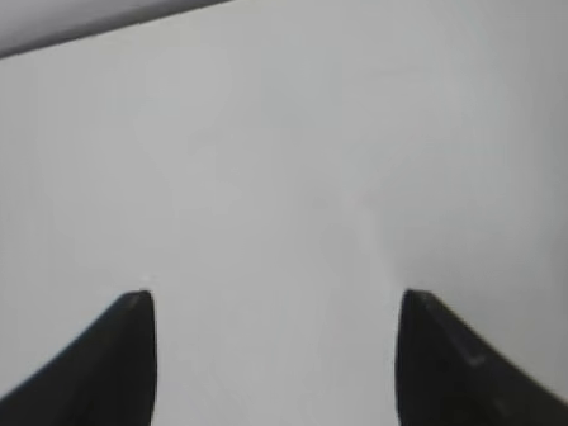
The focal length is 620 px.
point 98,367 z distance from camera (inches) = 3.5
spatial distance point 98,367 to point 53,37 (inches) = 19.2
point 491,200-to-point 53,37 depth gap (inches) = 2.9
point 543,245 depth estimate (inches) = 17.1
